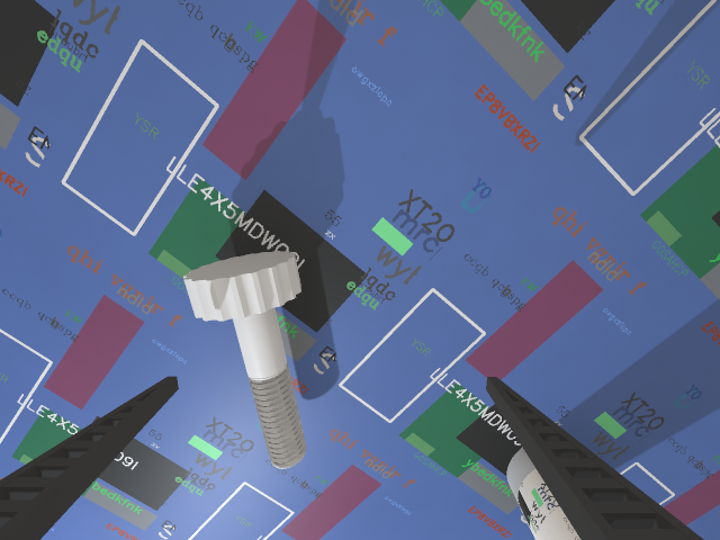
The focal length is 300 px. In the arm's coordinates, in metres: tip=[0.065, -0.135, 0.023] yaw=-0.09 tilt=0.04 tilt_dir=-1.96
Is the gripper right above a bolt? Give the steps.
Bolt: at (258, 336)
Where the gripper would land: (343, 311)
Gap right in the picture ≈ -0.037 m
Gap up in the picture ≈ 0.001 m
Picture right, in the arm's axes = (cos(yaw), sin(yaw)) = (cos(-0.09), sin(-0.09)) = (0.996, -0.090)
Picture up, in the arm's axes = (-sin(yaw), cos(yaw)) = (0.090, 0.996)
Move = gap right * picture right + gap up * picture up = -0.037 * (0.996, -0.090) + 0.001 * (0.090, 0.996) = (-0.037, 0.004) m
New position = tip + move = (0.065, -0.135) + (-0.037, 0.004) = (0.028, -0.131) m
Distance to move = sqrt((-0.037)^2 + 0.004^2) = 0.037 m
Lined up (within 0.02 m)? 0.037 >= 0.02, so no
